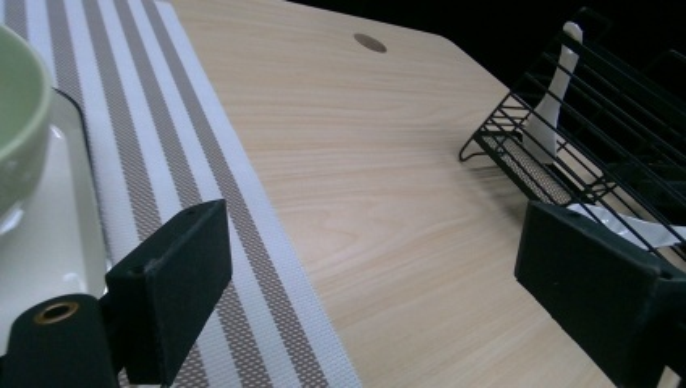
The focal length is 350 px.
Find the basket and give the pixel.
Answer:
(583, 122)

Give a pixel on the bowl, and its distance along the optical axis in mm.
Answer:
(16, 113), 133 mm

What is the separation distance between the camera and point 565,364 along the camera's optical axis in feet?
0.70

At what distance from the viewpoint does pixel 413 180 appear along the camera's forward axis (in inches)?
11.26

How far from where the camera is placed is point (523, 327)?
22.0 cm

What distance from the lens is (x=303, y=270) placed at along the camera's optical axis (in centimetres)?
18.8

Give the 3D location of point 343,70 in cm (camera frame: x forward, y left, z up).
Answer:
(38.0, -0.3, 13.4)

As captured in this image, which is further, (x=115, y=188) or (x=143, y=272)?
(x=115, y=188)

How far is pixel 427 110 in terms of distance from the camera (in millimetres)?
391

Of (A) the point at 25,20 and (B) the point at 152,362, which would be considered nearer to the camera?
(B) the point at 152,362

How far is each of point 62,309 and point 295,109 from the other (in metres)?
0.25

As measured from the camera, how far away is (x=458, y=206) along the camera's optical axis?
0.28 meters

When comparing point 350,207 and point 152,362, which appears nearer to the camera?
point 152,362

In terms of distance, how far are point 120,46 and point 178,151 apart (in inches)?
4.63

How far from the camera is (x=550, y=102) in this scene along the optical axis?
285 mm

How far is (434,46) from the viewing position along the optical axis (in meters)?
0.58

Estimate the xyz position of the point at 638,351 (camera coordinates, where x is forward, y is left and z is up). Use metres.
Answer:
(0.065, -0.056, -0.030)

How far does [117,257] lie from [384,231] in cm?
14.9

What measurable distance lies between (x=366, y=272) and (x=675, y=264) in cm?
38.2
